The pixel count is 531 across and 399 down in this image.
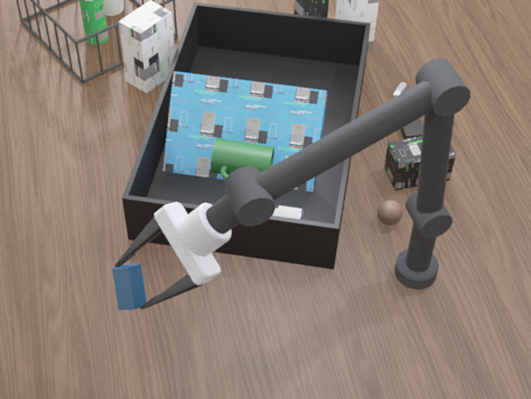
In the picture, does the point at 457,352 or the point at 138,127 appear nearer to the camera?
the point at 457,352

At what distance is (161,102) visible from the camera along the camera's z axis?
1.890 metres

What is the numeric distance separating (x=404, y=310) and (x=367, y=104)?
551mm

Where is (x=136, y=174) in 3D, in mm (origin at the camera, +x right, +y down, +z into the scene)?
(-243, -48, 1764)

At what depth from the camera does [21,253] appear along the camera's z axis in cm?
178.3

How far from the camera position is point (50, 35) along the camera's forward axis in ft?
7.269

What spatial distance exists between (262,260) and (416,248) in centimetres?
29.6

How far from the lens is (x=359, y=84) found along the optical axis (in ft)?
6.353

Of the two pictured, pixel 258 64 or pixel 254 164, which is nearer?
pixel 254 164

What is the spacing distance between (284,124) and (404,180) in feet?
0.888

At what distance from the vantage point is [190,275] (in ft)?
4.670

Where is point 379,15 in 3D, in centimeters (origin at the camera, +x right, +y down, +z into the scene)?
(27.8, -44.8, 228.5)

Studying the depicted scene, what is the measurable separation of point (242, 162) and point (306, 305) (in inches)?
11.74

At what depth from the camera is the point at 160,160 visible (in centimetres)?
194.6

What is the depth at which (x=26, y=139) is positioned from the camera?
1.985 m

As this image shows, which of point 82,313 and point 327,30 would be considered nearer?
point 82,313

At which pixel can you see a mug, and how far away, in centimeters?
(239, 156), 178.7 centimeters

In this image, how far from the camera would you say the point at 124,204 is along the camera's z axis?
5.674 feet
